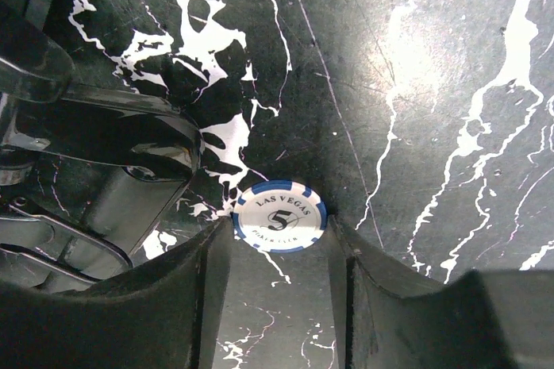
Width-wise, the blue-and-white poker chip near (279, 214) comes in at 40mm.
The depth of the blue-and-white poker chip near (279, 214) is 144mm.
